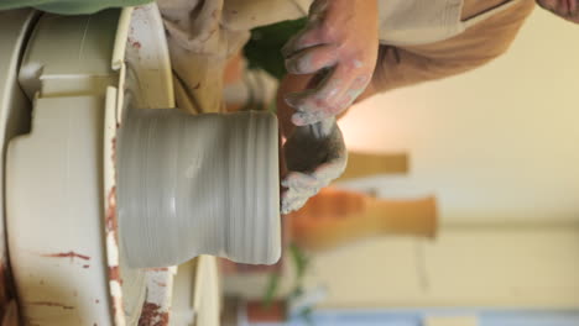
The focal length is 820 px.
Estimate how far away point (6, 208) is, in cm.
78.3
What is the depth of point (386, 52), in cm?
110.6
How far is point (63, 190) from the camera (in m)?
0.77
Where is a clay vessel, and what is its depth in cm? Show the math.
Location: (198, 187)
Edges: (118, 179), (278, 195)
Span in pixels = √((278 - 118)² + (195 - 179)²) = 161 px
True span ≈ 17.0 cm
Distance from the camera = focal length × true span / span in pixels = 820 × 17.0 / 161 = 86.6 cm
